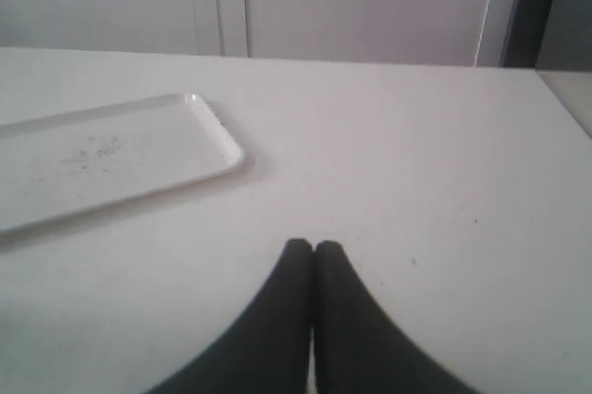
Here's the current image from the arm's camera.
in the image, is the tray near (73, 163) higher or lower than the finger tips The tray near (73, 163) is higher in the image.
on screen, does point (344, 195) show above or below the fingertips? In the picture, point (344, 195) is above the fingertips.
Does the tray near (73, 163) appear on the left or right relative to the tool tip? For the tray, it's left.
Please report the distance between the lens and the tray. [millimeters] Somewhere near 484 millimetres.
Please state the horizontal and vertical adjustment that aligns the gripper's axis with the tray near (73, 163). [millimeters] You'd move 233 millimetres to the left and 111 millimetres down.
